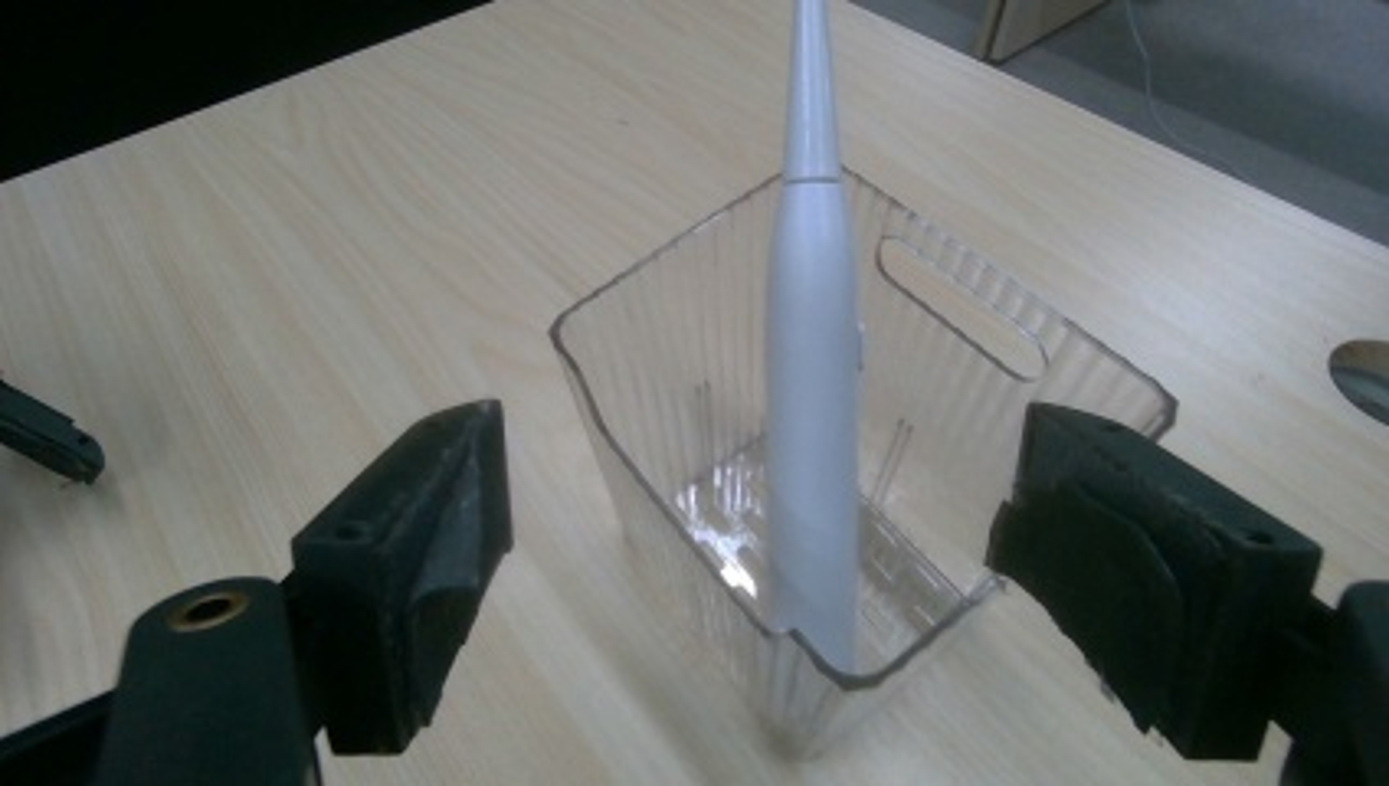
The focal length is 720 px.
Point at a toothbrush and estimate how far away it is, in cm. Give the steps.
Pixel: (814, 348)
Edges: (768, 335), (859, 335)
Size in pixels = 859 − 768 = 91 px
True size ≈ 2.3 cm
Distance from the camera = focal length × true size ÷ size in pixels = 720 × 2.3 ÷ 91 = 18.2 cm
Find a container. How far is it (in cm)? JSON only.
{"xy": [971, 352], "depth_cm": 18.1}
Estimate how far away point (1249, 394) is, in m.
0.282
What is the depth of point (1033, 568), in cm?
9.3
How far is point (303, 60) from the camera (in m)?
0.526
